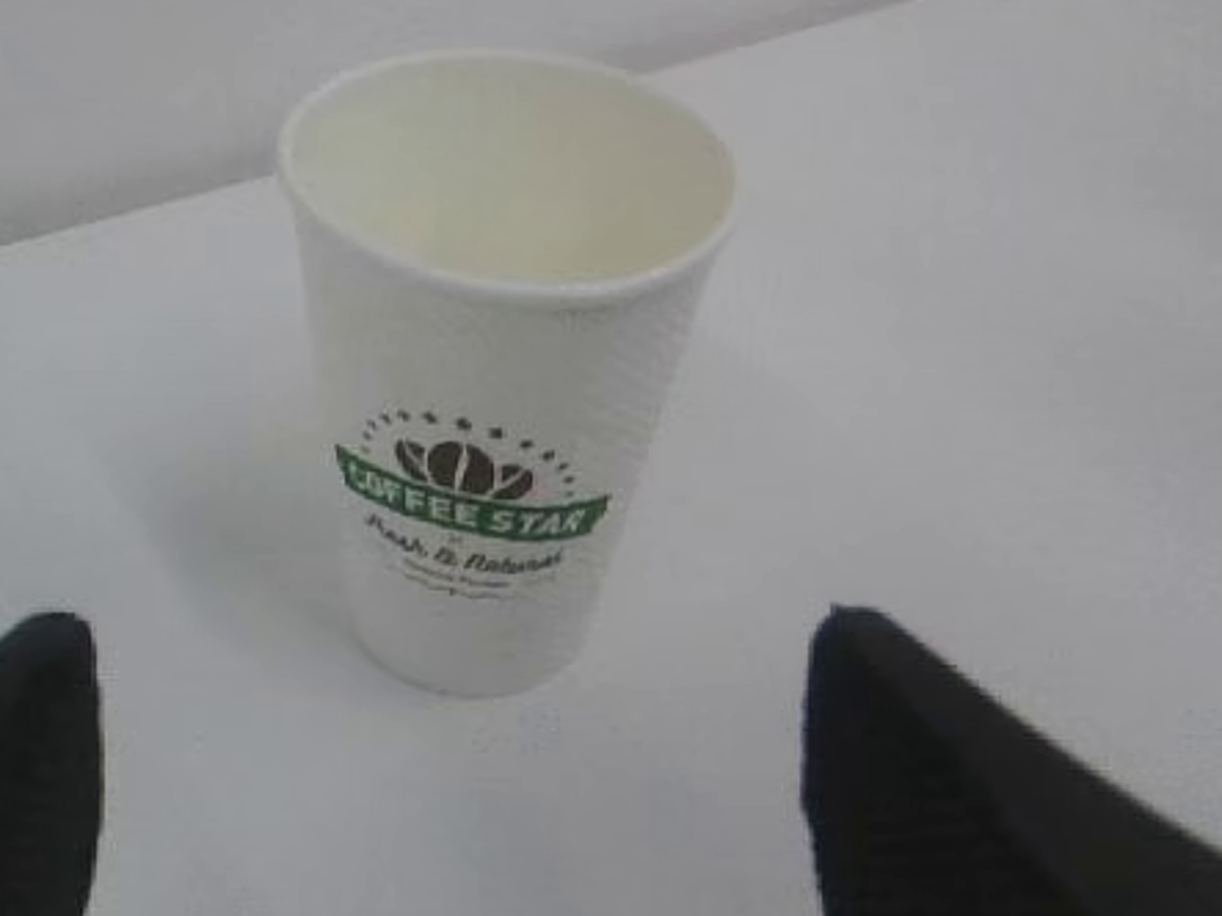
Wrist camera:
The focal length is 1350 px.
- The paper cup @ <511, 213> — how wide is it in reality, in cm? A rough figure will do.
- Something like 7 centimetres.
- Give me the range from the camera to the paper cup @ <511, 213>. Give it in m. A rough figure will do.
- Looks like 0.30 metres.
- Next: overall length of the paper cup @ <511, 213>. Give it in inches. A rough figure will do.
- I'd say 5 inches.
